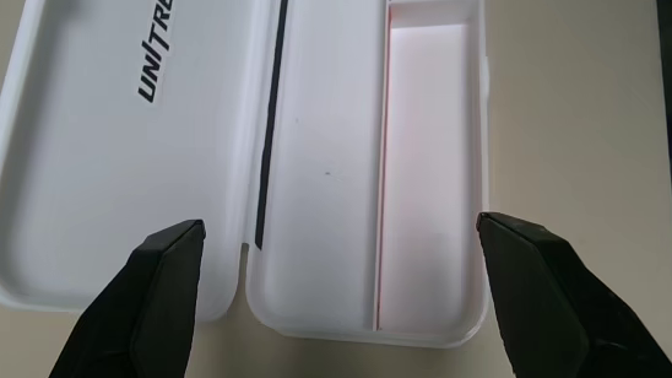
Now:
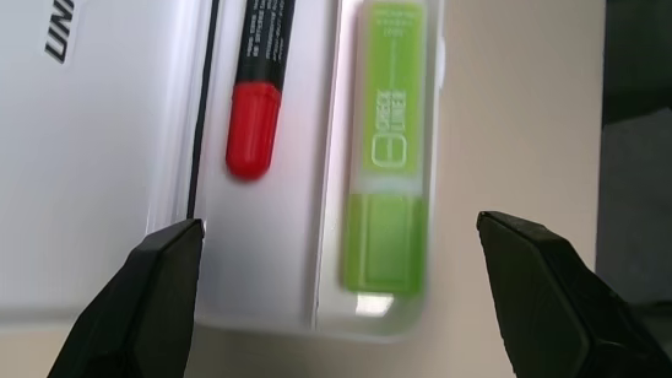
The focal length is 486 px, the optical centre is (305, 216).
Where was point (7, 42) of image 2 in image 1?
[111, 88]
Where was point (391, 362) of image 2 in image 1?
[457, 368]
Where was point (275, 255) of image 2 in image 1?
[338, 266]
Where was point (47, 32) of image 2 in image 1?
[139, 79]
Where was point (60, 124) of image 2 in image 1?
[150, 152]
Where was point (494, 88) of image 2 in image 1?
[544, 100]
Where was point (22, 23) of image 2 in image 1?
[122, 74]
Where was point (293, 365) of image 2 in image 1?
[359, 370]
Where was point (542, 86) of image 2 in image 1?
[595, 93]
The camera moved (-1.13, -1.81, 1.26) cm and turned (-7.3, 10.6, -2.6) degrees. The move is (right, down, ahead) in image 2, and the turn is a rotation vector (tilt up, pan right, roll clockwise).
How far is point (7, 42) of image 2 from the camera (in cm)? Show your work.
In image 1: (111, 88)
Lens distortion: small
Without the rotation = (111, 88) rotated by (7.3, -10.6, 2.6) degrees = (-7, -11)
Disparity in y = -11 - 42 = -53 px
Pixels from centre = -11 - 216 = -227 px
Depth = (focal length × move down - pixels from centre × move ahead) / disparity = (486 × (-1.81) - (-227) × 1.26) / (-53) = (-879.66 - (-286.02)) / (-53) = -593.64 / (-53) = 11.2 cm
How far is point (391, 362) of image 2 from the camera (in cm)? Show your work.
In image 1: (457, 368)
Lens distortion: small
Without the rotation = (457, 368) rotated by (7.3, -10.6, 2.6) degrees = (354, 302)
Disparity in y = 302 - 362 = -60 px
Pixels from centre = 302 - 216 = 86 px
Depth = (focal length × move down - pixels from centre × move ahead) / disparity = (486 × (-1.81) - 86 × 1.26) / (-60) = (-879.66 - 108.36) / (-60) = -988.02 / (-60) = 16.5 cm
